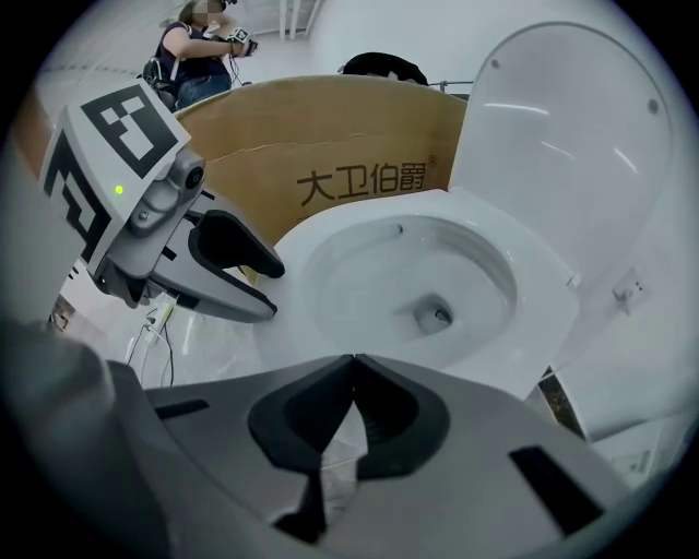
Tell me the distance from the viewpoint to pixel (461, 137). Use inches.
Around 10.0 in
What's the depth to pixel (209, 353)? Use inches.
Around 18.3 in
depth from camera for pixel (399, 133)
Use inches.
Around 12.1 in
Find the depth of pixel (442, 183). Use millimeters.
Around 436 mm
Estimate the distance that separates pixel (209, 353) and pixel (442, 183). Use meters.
Around 0.998 m
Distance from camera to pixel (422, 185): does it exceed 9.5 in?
Yes
